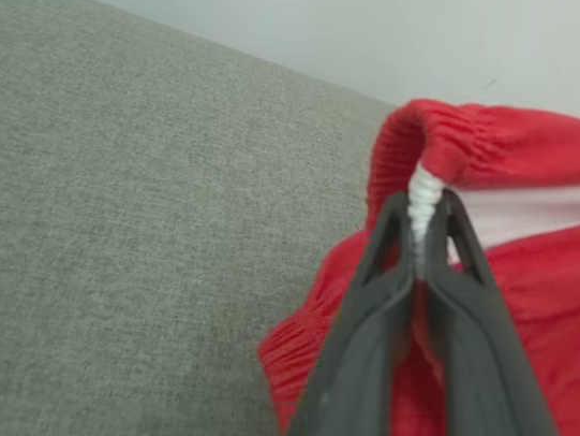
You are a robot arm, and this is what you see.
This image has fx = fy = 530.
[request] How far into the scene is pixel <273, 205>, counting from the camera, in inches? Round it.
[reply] Its depth is about 9 inches.
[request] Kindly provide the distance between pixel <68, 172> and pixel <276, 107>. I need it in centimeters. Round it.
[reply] Somewhere around 12 centimeters.
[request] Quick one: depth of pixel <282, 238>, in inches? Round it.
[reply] That's 8 inches.
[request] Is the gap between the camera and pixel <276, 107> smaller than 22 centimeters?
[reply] No.
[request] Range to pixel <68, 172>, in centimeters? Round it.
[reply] It's about 20 centimeters away.
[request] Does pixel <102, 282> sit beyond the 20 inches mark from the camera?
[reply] No.
